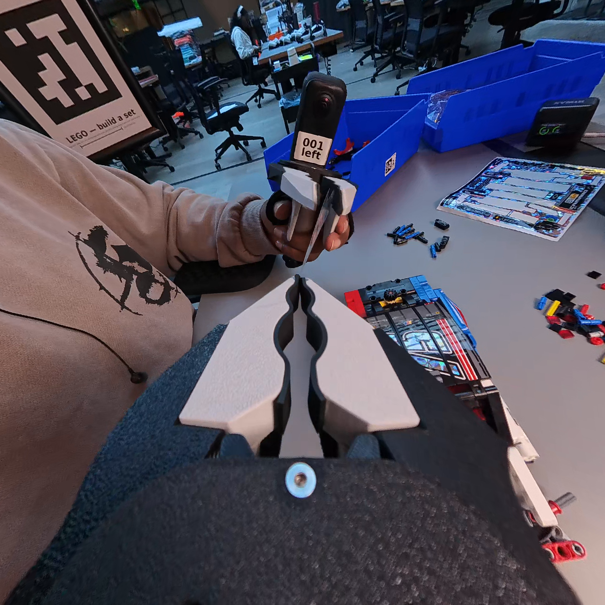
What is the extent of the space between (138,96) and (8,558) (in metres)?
0.789

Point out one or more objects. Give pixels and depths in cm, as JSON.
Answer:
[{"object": "sticker sheet", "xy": [523, 196], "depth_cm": 38.8}, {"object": "table", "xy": [491, 262], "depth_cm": 32.6}]

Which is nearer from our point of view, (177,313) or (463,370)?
(463,370)

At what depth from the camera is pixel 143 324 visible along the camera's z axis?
0.993 ft

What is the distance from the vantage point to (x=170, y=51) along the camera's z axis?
3.496 m

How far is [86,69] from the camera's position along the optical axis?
20.53 inches

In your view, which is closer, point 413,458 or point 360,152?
point 413,458

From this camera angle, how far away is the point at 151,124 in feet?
2.052

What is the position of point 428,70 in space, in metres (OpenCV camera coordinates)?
(1.411, -2.608, 2.853)

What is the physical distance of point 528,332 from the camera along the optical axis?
258 mm

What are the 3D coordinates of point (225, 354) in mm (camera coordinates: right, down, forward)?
(-25, 17, 83)

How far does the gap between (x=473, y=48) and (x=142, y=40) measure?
493.8cm

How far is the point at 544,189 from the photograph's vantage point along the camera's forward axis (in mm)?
391

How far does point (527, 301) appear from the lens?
28.0 centimetres

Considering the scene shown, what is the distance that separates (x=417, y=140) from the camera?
54.7cm

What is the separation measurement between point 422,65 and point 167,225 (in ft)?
15.204

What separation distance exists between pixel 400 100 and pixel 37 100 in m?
0.737

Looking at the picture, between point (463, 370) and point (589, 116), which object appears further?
point (589, 116)
